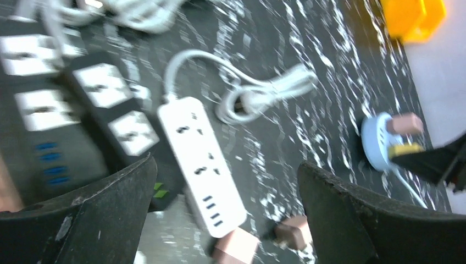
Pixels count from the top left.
farther of the orange bin and the pink plug @ 405,124 - the orange bin
width of the pink plug @ 405,124 - 3.6 centimeters
